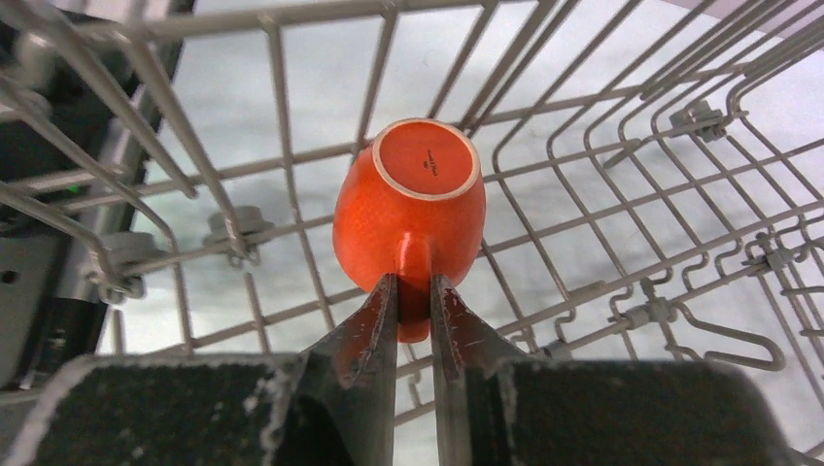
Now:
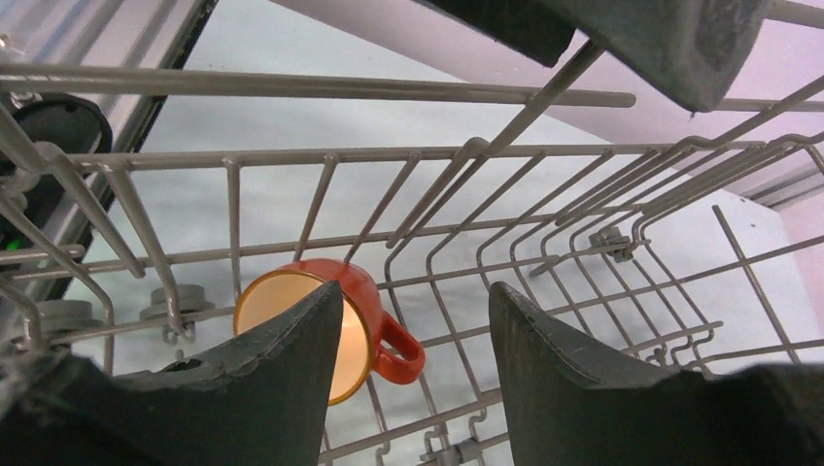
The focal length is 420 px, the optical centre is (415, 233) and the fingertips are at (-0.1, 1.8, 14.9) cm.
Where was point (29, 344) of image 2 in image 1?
[103, 277]
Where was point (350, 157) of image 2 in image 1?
[414, 3]
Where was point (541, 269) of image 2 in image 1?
[620, 156]
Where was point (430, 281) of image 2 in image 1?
[499, 179]
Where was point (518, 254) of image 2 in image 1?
[593, 142]
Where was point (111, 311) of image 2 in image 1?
[173, 239]
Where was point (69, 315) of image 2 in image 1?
[133, 247]
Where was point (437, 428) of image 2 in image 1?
[525, 332]
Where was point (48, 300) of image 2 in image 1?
[111, 234]
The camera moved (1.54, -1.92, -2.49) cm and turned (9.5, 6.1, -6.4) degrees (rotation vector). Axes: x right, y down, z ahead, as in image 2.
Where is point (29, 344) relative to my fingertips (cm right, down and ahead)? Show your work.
In image 1: (103, 277)
Lens distortion: small
Without the rotation = (103, 277) rotated by (-9.5, -6.1, 6.4) degrees = (10, 314)
Shift in y = 314 - 344 = -30 px
Pixels from centre = 314 - 233 = 81 px
Depth = (focal length · move down - pixels from centre · move ahead) / shift = (420 · (-1.92) - 81 · (-2.49)) / (-30) = (-806.4 - (-201.69)) / (-30) = -604.71 / (-30) = 20.2 cm
Right of the camera ≈ -18.9 cm
Down from the camera ≈ 5.4 cm
From the fingertips = (right, down, depth) - fingertips = (-18.9, 5.4, 20.2) - (-0.1, 1.8, 14.9) = (-18.8, 3.6, 5.3) cm
If I closed now, would that point be between the fingertips? no
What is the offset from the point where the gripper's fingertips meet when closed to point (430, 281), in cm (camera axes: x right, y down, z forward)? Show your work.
In image 1: (499, 179)
Lens distortion: small
Without the rotation = (499, 179) rotated by (-9.5, -6.1, 6.4) degrees = (454, 256)
Shift in y = 256 - 281 = -25 px
Pixels from centre = 256 - 233 = 23 px
Depth = (focal length · move down - pixels from centre · move ahead) / shift = (420 · (-1.92) - 23 · (-2.49)) / (-25) = (-806.4 - (-57.27)) / (-25) = -749.13 / (-25) = 30.0 cm
Right of the camera = (x - centre x) · depth / focal length = (430 - 415) · 30.0 / 420 = 1.1 cm
Down from the camera = (y - centre y) · depth / focal length = (281 - 233) · 30.0 / 420 = 3.4 cm
From the fingertips = (right, down, depth) - fingertips = (1.1, 3.4, 30.0) - (-0.1, 1.8, 14.9) = (1.2, 1.6, 15.1) cm
If I closed now, would that point be between the fingertips? no
